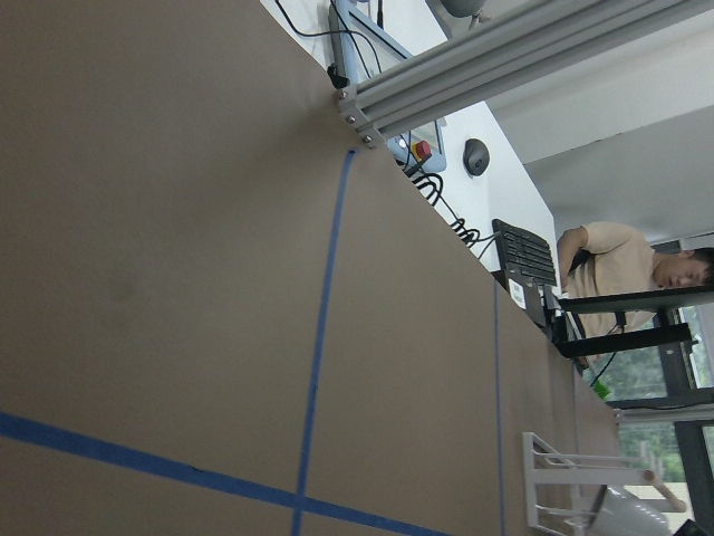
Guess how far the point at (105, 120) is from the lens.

0.322 meters

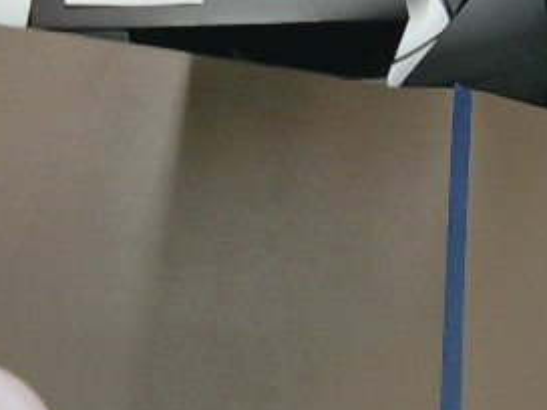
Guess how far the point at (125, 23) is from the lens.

0.545 meters

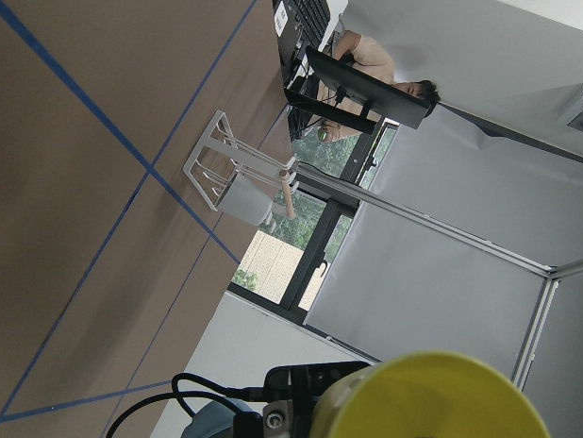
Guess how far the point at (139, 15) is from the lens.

0.509 meters

